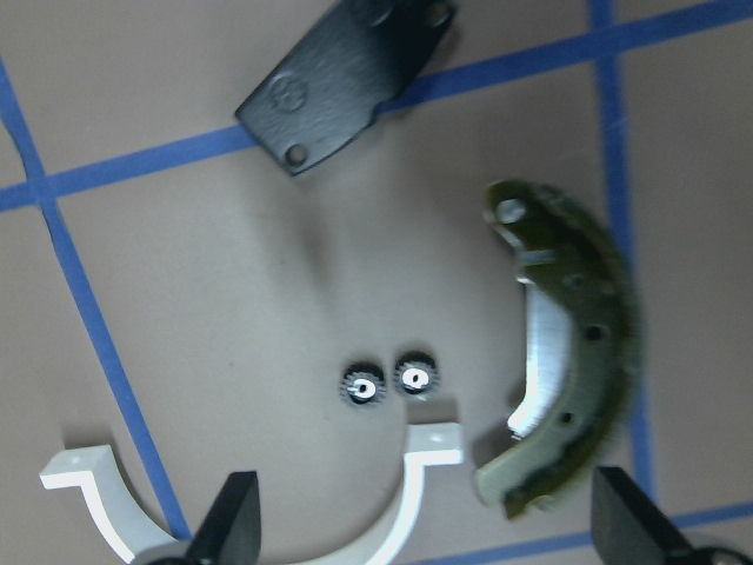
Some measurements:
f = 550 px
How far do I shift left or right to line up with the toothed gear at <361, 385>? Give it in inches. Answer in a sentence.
The arm's lateral step to align the jaws with the toothed gear at <361, 385> is 0.9 in to the left.
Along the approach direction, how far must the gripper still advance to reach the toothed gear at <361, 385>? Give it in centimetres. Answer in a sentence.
The forward offset of the toothed gear at <361, 385> from the gripper's fingertips along the approach axis is 9.8 cm.
